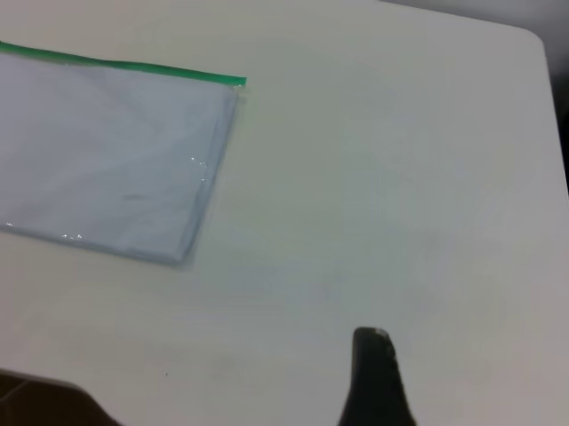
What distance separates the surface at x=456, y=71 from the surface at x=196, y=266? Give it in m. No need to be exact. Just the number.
0.41
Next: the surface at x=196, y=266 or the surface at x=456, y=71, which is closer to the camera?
surface at x=196, y=266
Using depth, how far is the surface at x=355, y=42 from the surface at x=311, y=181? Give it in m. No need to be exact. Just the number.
0.23
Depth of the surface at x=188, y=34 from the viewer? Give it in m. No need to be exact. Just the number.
0.66
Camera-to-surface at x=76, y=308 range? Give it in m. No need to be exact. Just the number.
0.47
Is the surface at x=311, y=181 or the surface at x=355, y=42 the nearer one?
surface at x=311, y=181
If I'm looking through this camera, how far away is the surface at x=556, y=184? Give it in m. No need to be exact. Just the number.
0.59
